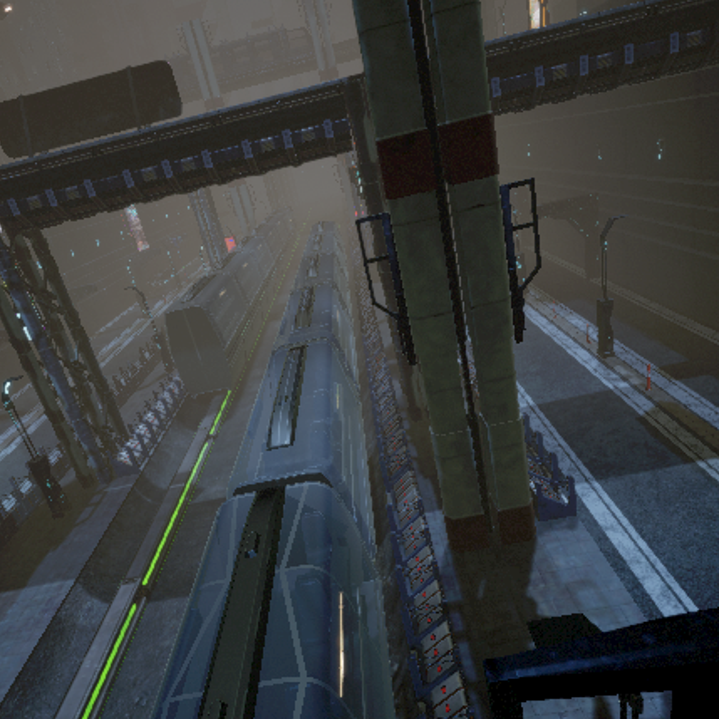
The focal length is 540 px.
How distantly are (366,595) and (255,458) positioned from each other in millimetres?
13528

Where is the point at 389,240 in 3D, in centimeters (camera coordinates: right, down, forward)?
(61, -246, 1134)

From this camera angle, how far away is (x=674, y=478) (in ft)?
49.6

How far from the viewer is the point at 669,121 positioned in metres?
23.5

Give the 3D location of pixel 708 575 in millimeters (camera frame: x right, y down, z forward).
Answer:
(7684, 4809, 11970)

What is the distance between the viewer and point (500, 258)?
11265mm

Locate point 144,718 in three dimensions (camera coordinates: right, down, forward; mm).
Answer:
(-5220, 8722, 12478)

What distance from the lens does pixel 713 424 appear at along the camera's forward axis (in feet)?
56.2

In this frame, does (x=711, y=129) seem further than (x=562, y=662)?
Yes

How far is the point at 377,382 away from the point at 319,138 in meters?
10.8

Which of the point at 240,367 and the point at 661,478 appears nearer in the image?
the point at 661,478

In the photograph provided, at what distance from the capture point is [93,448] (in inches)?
825

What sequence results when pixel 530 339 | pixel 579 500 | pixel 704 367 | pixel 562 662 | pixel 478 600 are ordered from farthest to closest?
1. pixel 530 339
2. pixel 704 367
3. pixel 579 500
4. pixel 478 600
5. pixel 562 662

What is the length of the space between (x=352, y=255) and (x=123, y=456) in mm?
34617

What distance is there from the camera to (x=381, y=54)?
9871 millimetres

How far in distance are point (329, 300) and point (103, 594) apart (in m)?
15.3

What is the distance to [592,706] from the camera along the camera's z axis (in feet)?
32.2

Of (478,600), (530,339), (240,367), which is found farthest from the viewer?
(240,367)

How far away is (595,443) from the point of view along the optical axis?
17403 mm

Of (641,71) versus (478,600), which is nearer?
(478,600)

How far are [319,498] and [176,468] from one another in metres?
15.0

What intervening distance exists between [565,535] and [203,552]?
11.6 metres

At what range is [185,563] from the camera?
17.6 meters
